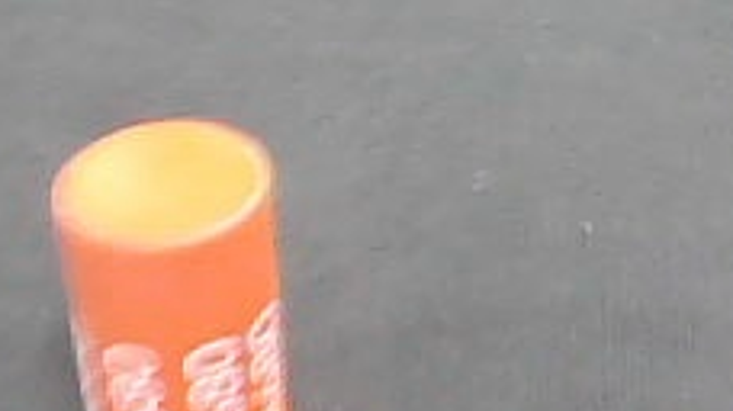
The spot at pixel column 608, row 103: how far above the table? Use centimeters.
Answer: ~0.0 cm.
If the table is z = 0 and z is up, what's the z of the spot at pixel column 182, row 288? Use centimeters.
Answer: ~6.8 cm.
